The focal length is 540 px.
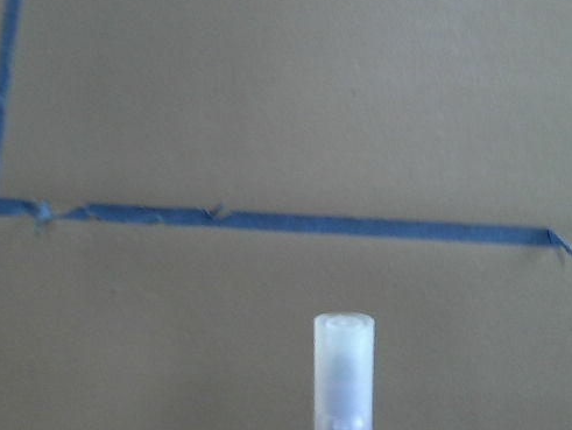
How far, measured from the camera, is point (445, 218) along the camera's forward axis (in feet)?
0.939

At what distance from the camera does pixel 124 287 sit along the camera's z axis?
0.952ft

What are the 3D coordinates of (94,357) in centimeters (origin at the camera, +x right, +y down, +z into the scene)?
(-10.1, 7.5, 28.3)

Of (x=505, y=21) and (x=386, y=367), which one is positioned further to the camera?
(x=505, y=21)

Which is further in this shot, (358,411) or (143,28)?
(143,28)

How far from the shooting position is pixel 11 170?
1.013ft

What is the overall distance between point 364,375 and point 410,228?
0.153 meters

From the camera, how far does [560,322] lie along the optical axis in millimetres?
271

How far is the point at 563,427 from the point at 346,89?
20.9cm

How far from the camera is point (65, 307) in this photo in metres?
0.290

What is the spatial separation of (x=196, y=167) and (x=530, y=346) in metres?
0.200

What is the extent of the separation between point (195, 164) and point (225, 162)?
17 mm

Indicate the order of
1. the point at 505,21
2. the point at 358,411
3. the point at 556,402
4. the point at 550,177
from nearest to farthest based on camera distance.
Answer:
the point at 358,411 < the point at 556,402 < the point at 550,177 < the point at 505,21

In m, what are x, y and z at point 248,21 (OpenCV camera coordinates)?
(-0.022, -0.113, 0.318)

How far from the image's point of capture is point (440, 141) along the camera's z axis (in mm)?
295

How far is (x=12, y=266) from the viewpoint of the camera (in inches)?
11.68

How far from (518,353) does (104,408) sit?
0.215 metres

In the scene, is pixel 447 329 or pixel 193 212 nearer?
pixel 447 329

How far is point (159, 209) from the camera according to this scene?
0.298 m

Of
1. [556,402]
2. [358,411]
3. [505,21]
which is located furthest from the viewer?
[505,21]

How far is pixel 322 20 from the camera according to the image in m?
0.315

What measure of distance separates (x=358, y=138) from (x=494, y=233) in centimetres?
8.9

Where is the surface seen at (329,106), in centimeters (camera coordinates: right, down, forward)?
(2.4, -6.1, 30.4)
